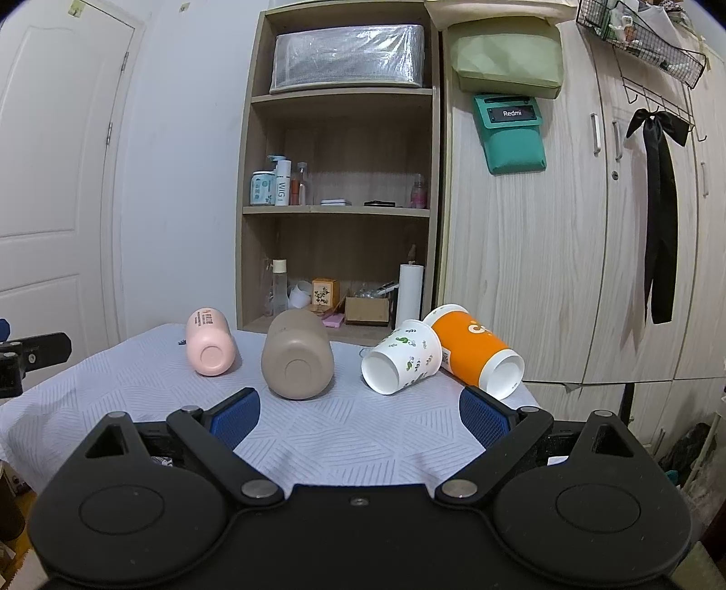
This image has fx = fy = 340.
[request] check: width of the white floral paper cup near (402, 359) < 2.9 cm? Return JSON.
[reply] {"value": false}
[request] I want the one farther from the camera, the white floral paper cup near (402, 359) or the wooden wardrobe. Return JSON.
[reply] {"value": "wooden wardrobe"}
[request] Which is nearer in depth, the teal pouch or the pink cup near (211, 350)? Return JSON.
[reply] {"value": "pink cup"}
[request] Distance of the orange paper cup near (477, 352) from the lens, in cm? Return JSON.
[reply] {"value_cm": 37.0}
[request] Find the depth of the tabletop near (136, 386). (Unit: cm) Return JSON.
[reply] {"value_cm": 32.5}
[request] How far apart, point to point, are the pink cup near (211, 350) and the tabletop, in cm? Return JSON.
[reply] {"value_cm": 10.4}
